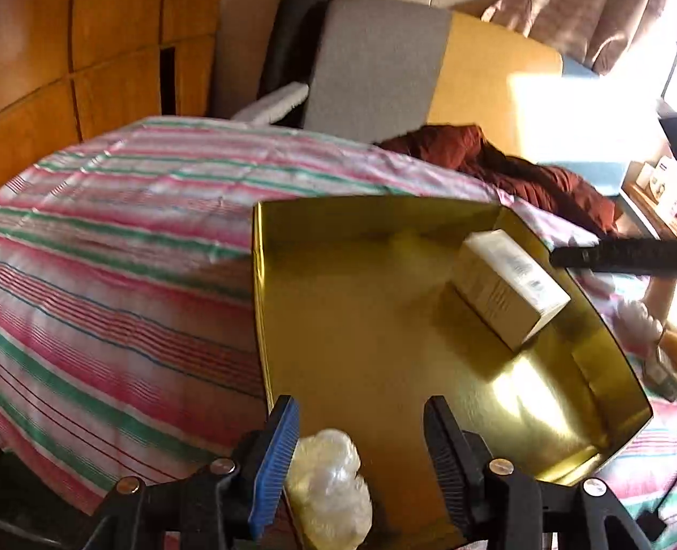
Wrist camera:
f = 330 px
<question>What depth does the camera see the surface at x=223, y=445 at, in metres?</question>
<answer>0.176 m</answer>
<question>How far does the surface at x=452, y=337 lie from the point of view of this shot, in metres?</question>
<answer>0.256 m</answer>
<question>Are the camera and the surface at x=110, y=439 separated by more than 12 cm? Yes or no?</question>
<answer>yes</answer>
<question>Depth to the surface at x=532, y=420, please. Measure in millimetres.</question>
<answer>203 mm</answer>
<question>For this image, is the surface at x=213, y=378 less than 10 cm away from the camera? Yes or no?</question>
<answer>no</answer>
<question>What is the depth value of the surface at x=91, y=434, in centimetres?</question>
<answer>16.0 cm</answer>
